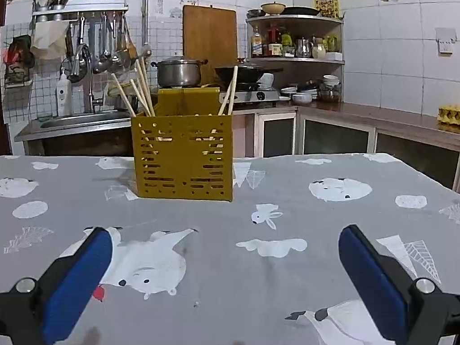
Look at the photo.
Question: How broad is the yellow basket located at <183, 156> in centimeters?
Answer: 14.8 centimeters

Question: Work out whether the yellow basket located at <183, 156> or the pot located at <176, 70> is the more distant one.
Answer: the pot

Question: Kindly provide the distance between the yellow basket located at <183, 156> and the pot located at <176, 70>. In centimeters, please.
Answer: 111.5 centimeters

